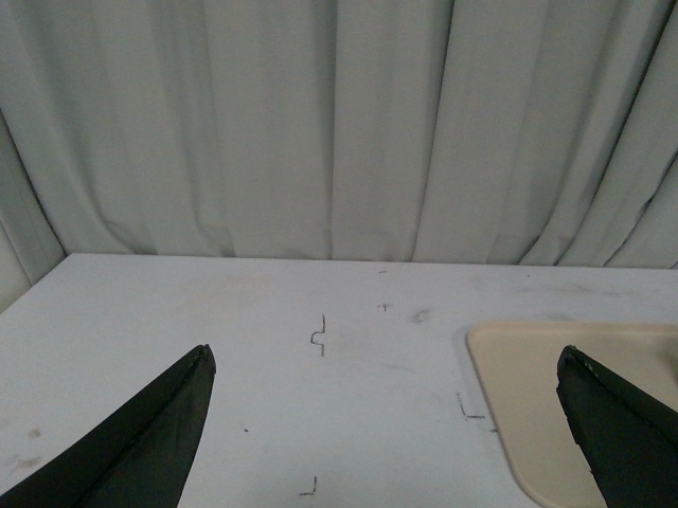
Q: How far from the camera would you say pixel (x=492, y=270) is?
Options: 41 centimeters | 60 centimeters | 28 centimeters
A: 60 centimeters
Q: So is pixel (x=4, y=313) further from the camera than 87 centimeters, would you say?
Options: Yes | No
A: No
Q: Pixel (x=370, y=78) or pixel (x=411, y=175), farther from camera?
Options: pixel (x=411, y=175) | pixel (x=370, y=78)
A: pixel (x=411, y=175)
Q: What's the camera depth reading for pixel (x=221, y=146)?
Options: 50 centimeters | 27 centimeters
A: 50 centimeters
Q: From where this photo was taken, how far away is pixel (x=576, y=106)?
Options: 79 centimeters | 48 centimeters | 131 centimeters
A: 48 centimeters
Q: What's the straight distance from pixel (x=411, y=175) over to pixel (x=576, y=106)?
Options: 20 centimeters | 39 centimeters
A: 20 centimeters
